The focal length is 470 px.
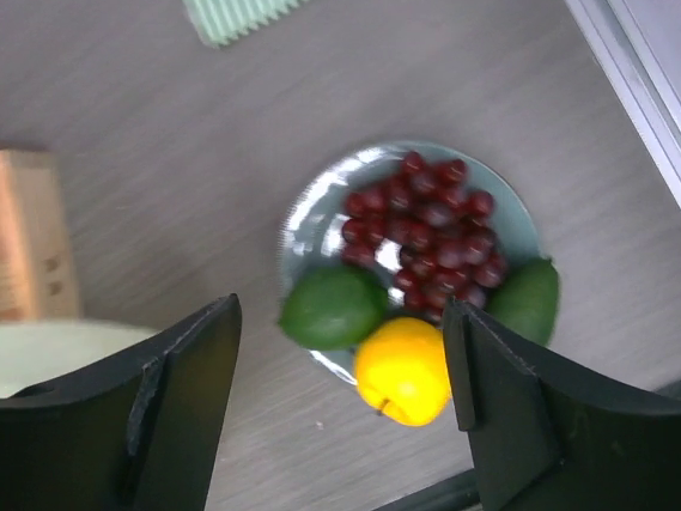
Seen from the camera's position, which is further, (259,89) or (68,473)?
(259,89)

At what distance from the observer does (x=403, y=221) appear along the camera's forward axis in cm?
33.3

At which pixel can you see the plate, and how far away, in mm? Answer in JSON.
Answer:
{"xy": [308, 221], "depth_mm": 397}

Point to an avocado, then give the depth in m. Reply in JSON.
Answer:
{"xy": [332, 306], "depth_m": 0.349}

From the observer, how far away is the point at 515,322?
1.043ft

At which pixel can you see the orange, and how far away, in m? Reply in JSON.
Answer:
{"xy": [403, 373], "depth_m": 0.330}

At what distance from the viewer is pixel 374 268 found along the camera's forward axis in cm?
38.0

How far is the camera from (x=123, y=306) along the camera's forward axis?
46.7 centimetres

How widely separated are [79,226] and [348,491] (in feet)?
1.202

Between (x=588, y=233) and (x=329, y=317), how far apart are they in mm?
216

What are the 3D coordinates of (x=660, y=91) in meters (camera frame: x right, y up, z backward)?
(0.237, 0.122, -0.337)

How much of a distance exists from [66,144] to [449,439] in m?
0.454

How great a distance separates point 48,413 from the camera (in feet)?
0.182

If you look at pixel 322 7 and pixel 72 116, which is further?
pixel 72 116

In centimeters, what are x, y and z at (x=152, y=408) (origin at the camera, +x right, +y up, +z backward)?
(-3.3, -2.7, -8.3)

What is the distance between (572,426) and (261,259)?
380mm

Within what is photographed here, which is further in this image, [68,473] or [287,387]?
[287,387]

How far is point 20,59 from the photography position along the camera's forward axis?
44.9 cm

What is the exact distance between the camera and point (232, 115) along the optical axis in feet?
1.361

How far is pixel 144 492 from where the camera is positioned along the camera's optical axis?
0.081 meters
